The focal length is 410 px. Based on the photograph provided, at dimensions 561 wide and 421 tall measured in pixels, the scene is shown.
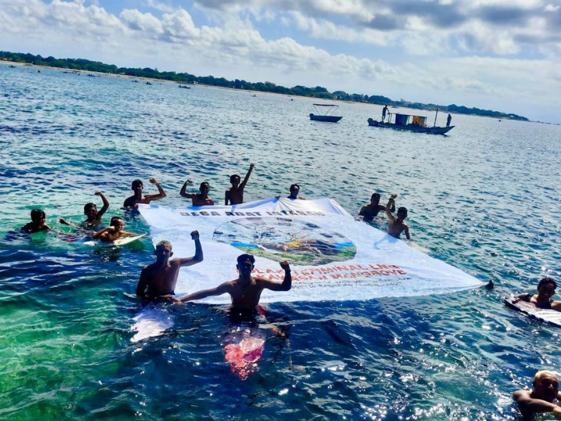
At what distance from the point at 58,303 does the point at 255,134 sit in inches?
1746

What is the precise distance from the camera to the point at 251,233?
44.2 feet

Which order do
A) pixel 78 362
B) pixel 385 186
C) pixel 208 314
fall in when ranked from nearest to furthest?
1. pixel 78 362
2. pixel 208 314
3. pixel 385 186

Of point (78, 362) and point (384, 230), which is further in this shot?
point (384, 230)

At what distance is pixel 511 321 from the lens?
11238 mm

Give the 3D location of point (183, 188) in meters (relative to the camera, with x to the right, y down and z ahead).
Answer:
(-4.23, -0.95, 17.96)

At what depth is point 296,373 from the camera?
8218mm

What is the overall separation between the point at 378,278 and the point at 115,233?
8389 mm

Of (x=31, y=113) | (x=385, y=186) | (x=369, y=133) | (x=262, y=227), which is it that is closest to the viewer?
(x=262, y=227)

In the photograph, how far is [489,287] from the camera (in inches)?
501

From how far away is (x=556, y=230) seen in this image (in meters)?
22.1

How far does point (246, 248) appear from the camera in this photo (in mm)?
12385

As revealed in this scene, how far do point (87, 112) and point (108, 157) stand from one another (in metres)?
28.7

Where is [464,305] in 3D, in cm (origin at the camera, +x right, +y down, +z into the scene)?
(525, 271, 1177)

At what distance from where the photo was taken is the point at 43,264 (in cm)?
1153

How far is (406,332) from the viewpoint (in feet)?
32.5

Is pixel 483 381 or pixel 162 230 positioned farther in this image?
pixel 162 230

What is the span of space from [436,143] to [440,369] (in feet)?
218

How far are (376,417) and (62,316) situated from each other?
22.8ft

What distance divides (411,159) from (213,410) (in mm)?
42793

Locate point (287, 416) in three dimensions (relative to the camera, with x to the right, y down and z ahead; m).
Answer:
(0.12, 3.54, 7.13)

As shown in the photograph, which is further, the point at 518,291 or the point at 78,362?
the point at 518,291

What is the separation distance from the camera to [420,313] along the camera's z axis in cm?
1084
